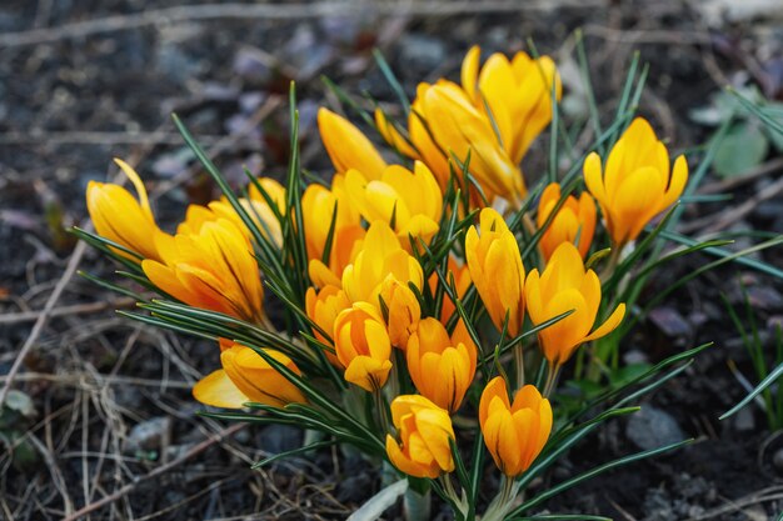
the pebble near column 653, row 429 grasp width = 1.4 cm
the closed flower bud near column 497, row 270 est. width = 1.4 cm
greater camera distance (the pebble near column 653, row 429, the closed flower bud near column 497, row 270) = the pebble
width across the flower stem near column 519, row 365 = 0.3 cm
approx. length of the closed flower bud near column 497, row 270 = 3.4 cm
